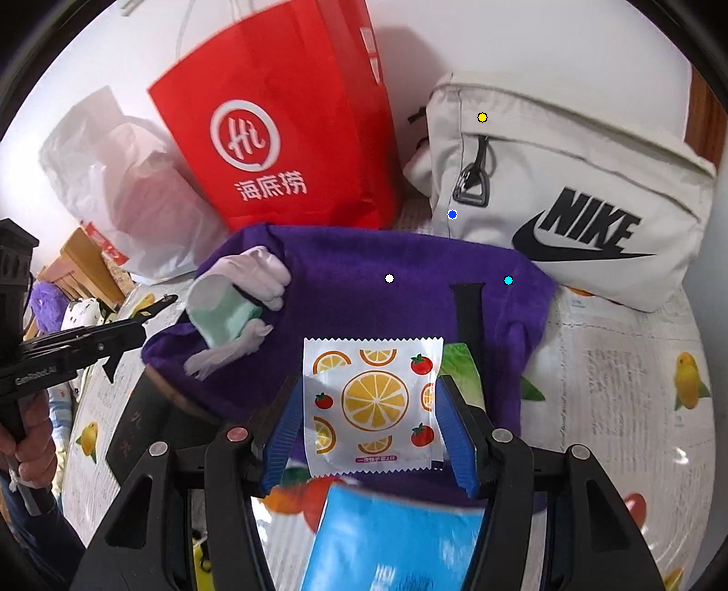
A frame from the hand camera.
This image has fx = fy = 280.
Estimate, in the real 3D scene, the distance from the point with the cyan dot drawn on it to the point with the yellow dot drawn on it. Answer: 14.1 cm
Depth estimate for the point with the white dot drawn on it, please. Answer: 27.0 cm
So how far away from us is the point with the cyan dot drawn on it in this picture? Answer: 21.4 cm
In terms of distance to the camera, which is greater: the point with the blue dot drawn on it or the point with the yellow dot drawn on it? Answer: the point with the blue dot drawn on it
